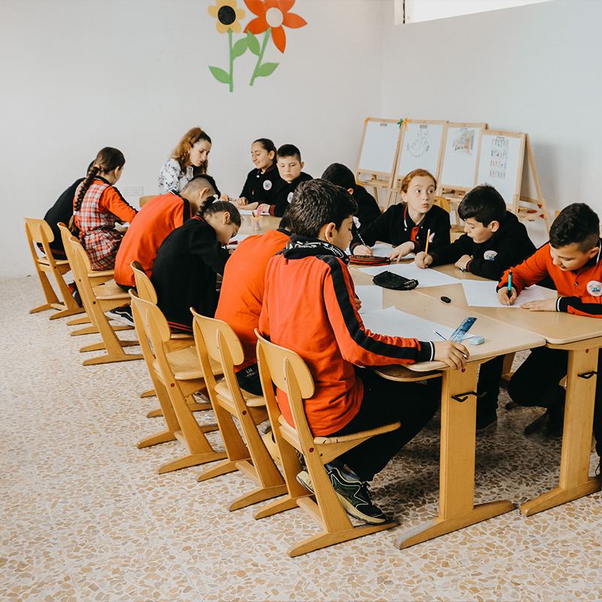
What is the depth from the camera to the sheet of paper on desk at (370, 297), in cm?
269.7
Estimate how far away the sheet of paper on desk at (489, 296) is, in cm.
275.6
